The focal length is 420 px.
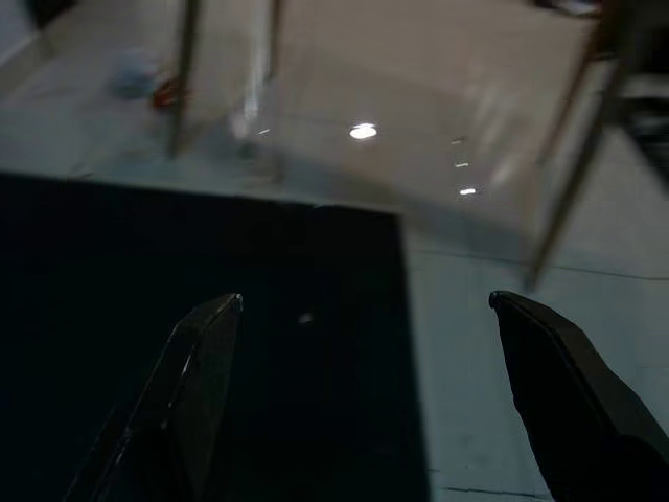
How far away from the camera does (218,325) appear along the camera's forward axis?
0.093 meters

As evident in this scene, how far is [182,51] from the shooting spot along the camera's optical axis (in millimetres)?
1066

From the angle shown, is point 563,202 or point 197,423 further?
point 563,202

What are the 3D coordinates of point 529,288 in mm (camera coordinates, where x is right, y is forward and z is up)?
(494, 1102, -102)

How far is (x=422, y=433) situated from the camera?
2.746 ft

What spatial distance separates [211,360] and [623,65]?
3.280 ft

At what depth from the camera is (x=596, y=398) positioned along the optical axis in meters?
0.071

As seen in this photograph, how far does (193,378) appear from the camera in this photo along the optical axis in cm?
7.8

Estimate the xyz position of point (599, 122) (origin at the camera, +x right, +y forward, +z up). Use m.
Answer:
(0.528, 0.864, 0.251)

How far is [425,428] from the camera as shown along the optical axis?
0.845m

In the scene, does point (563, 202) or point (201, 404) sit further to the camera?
point (563, 202)

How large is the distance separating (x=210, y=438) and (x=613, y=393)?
73 mm

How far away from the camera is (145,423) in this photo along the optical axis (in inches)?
2.62

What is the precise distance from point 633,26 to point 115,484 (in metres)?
1.034

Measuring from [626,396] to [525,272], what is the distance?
1.180 meters

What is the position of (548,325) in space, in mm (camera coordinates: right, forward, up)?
(43, 87, -16)

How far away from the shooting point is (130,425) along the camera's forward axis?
2.60 inches

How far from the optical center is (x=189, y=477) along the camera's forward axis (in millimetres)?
72
